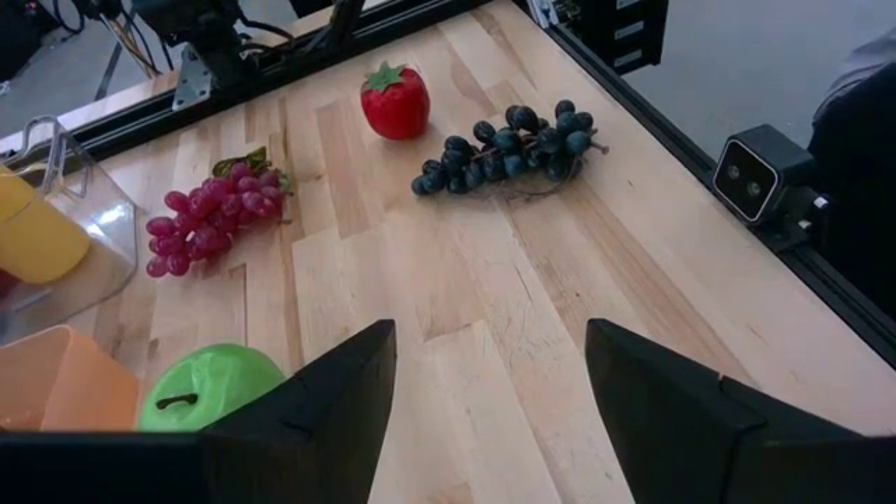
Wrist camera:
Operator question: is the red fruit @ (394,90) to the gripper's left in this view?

Yes.

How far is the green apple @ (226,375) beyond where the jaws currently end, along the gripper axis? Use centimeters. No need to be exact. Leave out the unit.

12

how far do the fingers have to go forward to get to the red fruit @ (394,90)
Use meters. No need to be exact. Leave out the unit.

0.33

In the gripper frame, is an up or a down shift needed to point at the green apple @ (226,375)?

down

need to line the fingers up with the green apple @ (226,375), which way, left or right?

left

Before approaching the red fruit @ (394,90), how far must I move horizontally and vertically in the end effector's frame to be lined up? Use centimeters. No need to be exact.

left: 6; up: 6

